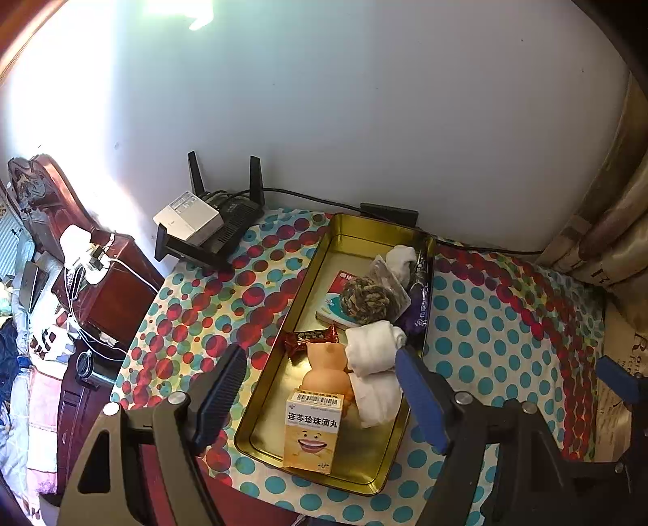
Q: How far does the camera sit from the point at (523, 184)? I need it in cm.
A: 26 centimetres.
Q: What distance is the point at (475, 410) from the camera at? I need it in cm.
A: 6 centimetres or so.
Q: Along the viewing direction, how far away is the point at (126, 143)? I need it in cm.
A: That's 39 centimetres.
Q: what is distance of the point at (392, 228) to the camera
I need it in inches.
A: Depth: 14 inches.
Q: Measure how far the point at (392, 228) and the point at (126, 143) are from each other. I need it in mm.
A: ~621 millimetres
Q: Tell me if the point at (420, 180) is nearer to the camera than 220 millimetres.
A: No
